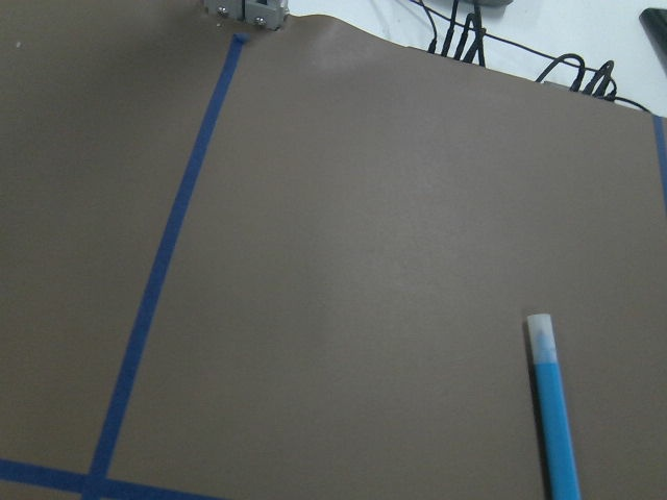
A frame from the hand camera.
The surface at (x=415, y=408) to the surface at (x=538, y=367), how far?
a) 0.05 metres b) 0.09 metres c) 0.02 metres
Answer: b
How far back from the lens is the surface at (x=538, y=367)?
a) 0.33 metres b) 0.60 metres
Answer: a
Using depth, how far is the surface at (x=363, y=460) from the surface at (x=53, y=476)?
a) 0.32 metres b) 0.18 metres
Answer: b
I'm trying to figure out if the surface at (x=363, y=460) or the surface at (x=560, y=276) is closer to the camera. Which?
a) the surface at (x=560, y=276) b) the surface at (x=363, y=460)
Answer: b
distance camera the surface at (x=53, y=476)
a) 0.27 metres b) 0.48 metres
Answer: a
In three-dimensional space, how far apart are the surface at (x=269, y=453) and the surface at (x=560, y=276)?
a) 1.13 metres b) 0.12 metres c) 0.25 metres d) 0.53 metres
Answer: c
